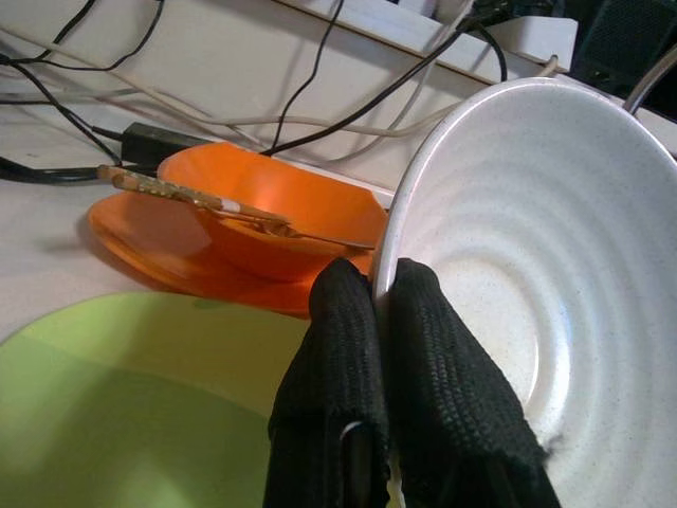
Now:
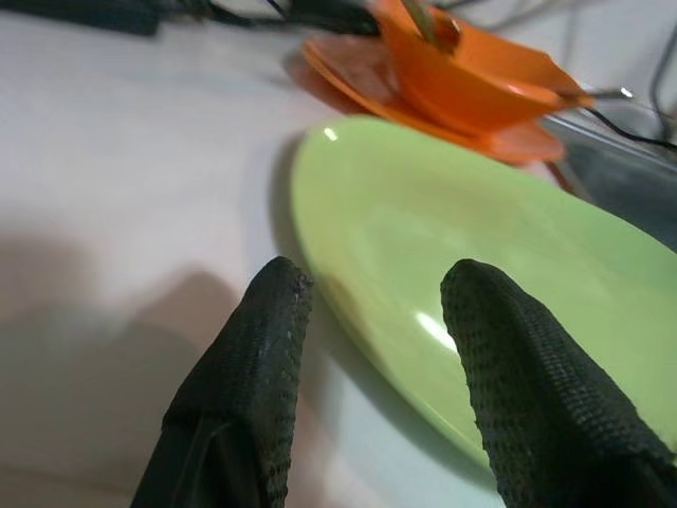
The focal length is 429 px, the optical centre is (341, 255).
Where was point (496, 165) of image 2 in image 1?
[293, 320]
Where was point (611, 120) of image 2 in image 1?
hidden
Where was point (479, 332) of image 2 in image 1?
on the gripper
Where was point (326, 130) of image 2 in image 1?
[58, 318]
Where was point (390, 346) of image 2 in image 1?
out of view
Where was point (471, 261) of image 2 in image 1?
on the gripper
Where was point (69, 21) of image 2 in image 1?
out of view
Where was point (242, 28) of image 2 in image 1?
[43, 187]
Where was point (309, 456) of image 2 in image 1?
out of view
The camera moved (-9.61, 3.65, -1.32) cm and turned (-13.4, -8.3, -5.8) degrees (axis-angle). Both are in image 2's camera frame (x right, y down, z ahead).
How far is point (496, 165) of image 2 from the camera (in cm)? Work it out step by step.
Same point in image 1: (293, 320)
Lens distortion: small
Corrected for the turn = (293, 320) rotated by (13.4, 8.3, 5.8) degrees = (354, 217)
Shift in x = 354 - 496 = -142 px
Pixels from centre = 354 - 341 = 13 px
Depth = (focal length × move right - pixels from centre × move ahead) / shift = (429 × (-9.61) - 13 × (-1.32)) / (-142) = (-4122.69 - (-17.16)) / (-142) = -4105.53 / (-142) = 28.9 cm
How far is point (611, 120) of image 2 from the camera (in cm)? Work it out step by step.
Same point in image 1: hidden, so can't triangulate
Depth ≈ 56.7 cm
